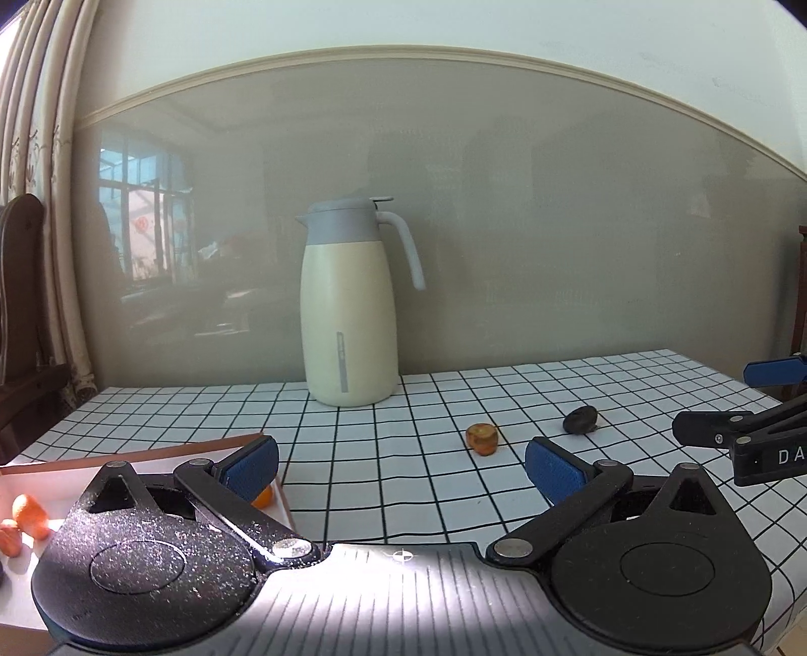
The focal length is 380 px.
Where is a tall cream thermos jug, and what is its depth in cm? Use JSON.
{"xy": [346, 283], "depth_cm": 45.5}
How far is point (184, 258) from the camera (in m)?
0.551
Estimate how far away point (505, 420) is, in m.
0.439
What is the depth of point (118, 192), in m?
0.501
